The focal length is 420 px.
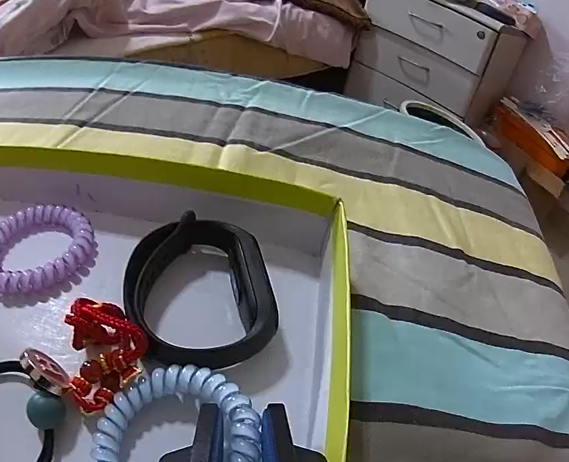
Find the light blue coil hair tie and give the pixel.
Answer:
[167,407]

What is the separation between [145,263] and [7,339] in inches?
2.45

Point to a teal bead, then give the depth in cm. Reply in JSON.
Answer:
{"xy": [47, 410], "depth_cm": 10.4}

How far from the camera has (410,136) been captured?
31.0cm

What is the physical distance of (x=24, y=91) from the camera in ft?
0.917

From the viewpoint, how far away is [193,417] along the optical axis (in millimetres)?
124

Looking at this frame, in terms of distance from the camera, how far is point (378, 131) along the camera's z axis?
0.303 meters

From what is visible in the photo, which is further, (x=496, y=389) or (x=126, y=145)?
(x=126, y=145)

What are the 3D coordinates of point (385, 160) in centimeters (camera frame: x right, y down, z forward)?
(6.8, -4.9, 27.4)

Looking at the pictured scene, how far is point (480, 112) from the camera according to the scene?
1141 millimetres

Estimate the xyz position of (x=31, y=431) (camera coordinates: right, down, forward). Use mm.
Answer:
(-83, 63, 107)

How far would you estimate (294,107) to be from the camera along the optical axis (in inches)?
11.96

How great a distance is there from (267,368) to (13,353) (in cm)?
9.6

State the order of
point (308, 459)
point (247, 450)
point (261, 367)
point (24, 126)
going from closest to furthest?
point (308, 459), point (247, 450), point (261, 367), point (24, 126)

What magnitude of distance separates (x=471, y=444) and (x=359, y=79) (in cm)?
124.6

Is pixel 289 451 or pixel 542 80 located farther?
pixel 542 80

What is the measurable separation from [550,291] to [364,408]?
0.523ft

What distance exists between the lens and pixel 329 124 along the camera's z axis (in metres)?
0.296

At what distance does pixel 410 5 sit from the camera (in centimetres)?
100.7
